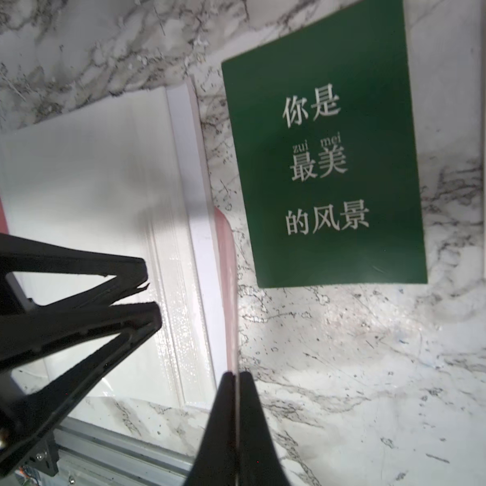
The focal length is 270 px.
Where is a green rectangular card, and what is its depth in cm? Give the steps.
Location: (318, 96)
Edge pixels: (237, 155), (413, 139)
Size in pixels = √((413 − 237)² + (155 − 139)²) = 177 px
True size ≈ 10.0 cm
Distance = focal length × true size / size in pixels = 270 × 10.0 / 177 = 15.3 cm
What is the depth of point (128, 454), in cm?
29.4
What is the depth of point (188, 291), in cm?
21.2
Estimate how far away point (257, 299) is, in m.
0.19
